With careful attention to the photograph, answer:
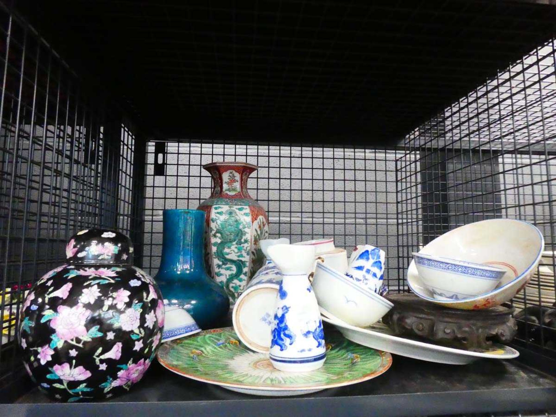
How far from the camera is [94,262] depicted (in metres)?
0.42

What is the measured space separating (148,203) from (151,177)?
79mm

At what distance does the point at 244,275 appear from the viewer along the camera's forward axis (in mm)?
834

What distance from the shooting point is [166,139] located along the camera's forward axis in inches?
39.8

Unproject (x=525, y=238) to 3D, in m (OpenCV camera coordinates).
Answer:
(0.39, 0.05, 0.58)

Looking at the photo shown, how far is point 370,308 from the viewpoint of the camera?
0.52 metres

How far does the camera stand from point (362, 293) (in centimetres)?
52

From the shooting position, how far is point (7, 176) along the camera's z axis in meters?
0.52

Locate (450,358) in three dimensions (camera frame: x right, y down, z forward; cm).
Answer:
(24, 20, 50)

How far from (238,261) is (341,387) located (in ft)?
1.46

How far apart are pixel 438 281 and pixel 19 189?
0.65 metres

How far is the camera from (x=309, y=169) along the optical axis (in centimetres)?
126

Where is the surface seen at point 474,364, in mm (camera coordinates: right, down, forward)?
(278, 221, 525)

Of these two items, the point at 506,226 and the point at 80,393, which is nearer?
the point at 80,393

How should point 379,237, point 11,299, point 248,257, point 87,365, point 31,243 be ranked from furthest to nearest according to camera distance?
point 379,237 → point 248,257 → point 31,243 → point 11,299 → point 87,365

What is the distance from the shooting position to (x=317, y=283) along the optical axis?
555 mm

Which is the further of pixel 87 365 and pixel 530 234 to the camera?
pixel 530 234

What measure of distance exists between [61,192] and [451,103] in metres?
0.79

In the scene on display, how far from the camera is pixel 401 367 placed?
51 centimetres

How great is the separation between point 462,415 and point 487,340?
13cm

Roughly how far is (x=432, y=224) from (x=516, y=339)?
397mm

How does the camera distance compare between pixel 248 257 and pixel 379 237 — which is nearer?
pixel 248 257

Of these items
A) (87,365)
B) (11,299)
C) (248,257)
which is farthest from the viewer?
(248,257)
